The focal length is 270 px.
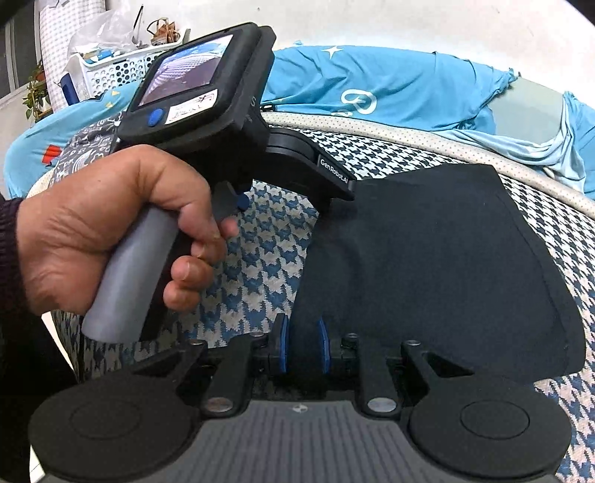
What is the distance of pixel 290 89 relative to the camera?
0.550 metres

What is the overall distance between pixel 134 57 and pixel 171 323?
914mm

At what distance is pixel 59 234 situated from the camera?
0.086 meters

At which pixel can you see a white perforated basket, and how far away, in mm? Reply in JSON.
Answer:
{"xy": [122, 66], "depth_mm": 627}

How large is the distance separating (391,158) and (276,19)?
1.788 ft

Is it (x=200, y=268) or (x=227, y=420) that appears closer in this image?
(x=227, y=420)

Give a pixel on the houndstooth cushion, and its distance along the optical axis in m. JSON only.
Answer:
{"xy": [268, 267], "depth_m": 0.233}

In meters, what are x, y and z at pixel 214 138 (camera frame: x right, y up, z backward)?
(-0.039, 0.049, -0.121)

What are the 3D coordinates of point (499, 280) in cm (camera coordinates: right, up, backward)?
(13.4, -2.3, -14.8)

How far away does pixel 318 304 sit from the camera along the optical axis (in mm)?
168

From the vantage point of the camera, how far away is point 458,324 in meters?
0.136

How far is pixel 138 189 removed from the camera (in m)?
0.111

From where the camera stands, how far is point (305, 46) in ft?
1.695

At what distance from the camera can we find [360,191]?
254 millimetres

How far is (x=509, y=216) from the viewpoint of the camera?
0.625 ft

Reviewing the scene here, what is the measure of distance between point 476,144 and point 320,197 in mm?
328

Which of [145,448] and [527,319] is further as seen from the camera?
[527,319]

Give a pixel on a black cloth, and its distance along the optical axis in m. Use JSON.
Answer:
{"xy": [447, 260], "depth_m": 0.171}

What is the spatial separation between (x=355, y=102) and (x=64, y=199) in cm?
50.6

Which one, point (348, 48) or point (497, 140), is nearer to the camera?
point (497, 140)
